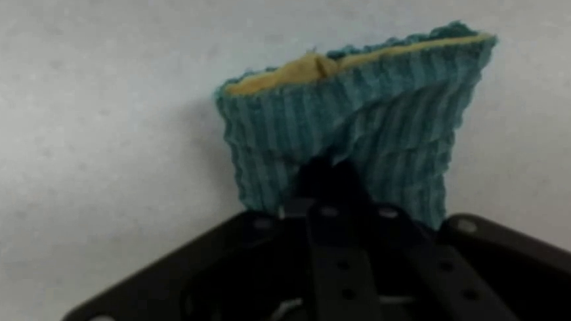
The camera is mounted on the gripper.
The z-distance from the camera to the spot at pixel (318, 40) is 16 centimeters.
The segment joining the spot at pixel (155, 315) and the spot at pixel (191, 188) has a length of 9 centimeters.
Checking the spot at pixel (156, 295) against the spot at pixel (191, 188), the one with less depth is the spot at pixel (156, 295).
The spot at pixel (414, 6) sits 16 centimeters from the camera.
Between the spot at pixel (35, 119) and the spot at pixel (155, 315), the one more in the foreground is the spot at pixel (155, 315).
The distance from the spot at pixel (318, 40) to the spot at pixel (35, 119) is 10 centimeters.
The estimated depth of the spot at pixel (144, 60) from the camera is 15 centimeters.
